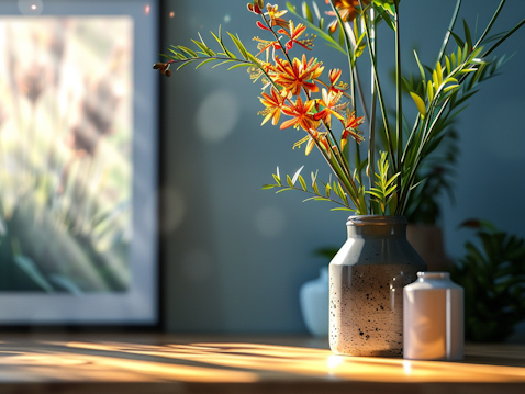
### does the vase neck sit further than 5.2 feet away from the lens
No

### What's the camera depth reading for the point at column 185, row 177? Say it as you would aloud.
Five feet

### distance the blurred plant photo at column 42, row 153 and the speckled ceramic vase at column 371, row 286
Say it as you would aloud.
Two feet

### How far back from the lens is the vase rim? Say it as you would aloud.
Three feet

